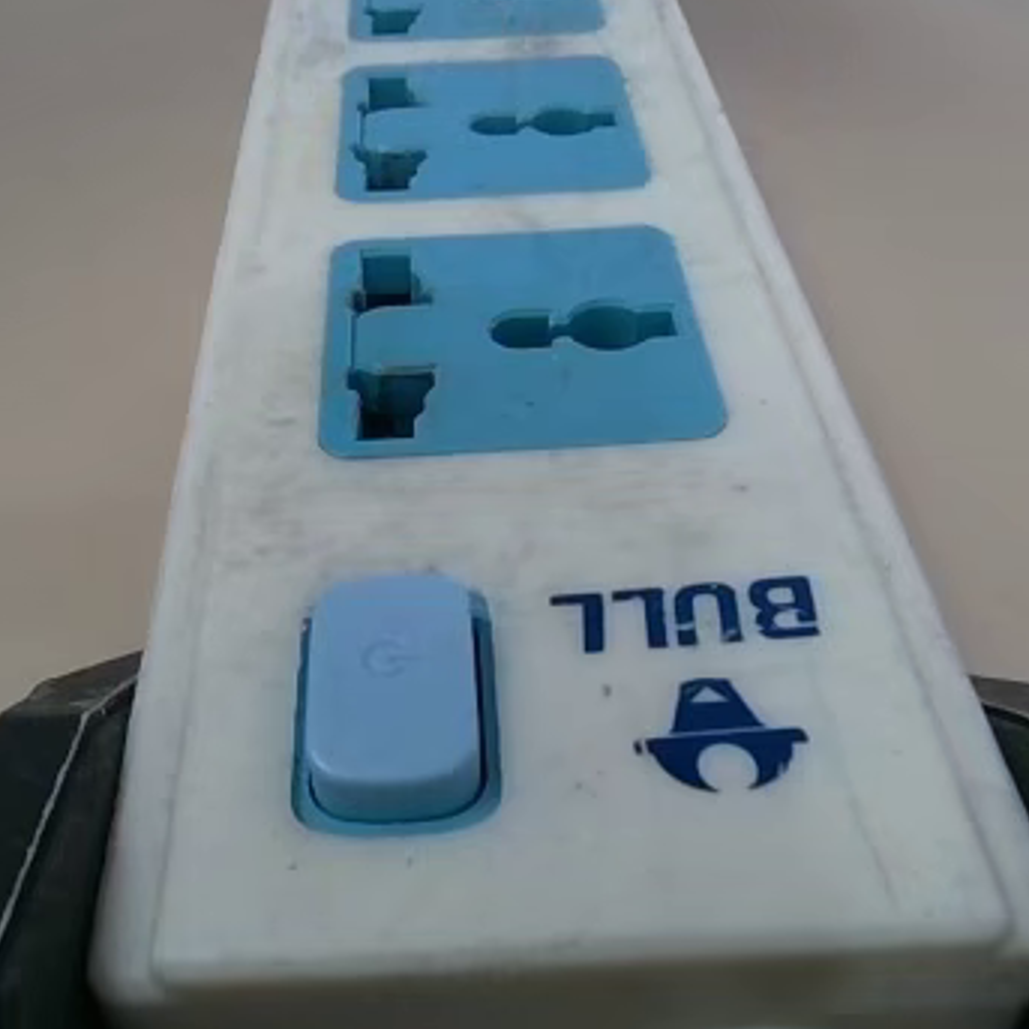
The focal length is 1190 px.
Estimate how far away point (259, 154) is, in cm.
13.3
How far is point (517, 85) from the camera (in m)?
0.14
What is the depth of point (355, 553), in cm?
8.6
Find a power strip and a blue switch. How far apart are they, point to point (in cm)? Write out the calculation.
Power strip: at (568, 808), depth ≈ 7.0 cm
Blue switch: at (388, 718), depth ≈ 7.1 cm
Gap across the image ≈ 1.2 cm
Depth gap = 7.1 - 7.0 = 0.1 cm
Total distance = sqrt(gap across the image^2 + depth gap^2) = sqrt(1.2^2 + 0.1^2) = 1.2 cm
